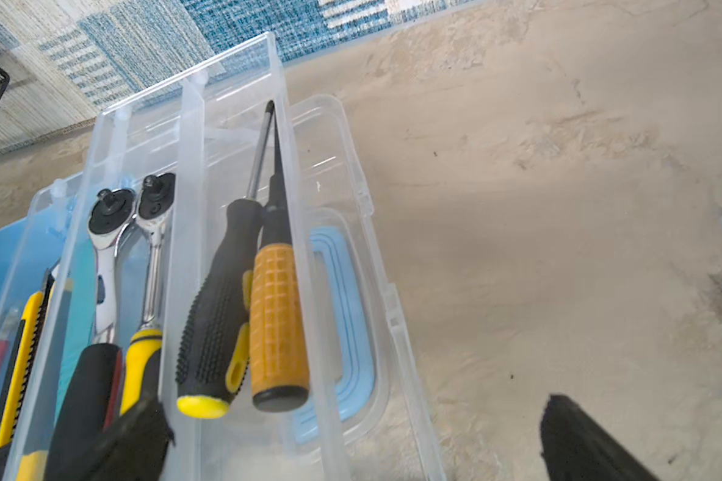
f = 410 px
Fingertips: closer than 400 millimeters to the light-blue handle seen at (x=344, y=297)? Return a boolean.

true

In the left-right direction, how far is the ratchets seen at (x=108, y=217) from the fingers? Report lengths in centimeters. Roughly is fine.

12 centimeters to the left

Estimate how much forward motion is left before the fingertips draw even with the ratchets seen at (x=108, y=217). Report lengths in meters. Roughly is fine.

roughly 0.12 meters

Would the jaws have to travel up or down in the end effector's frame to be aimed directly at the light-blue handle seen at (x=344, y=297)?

down

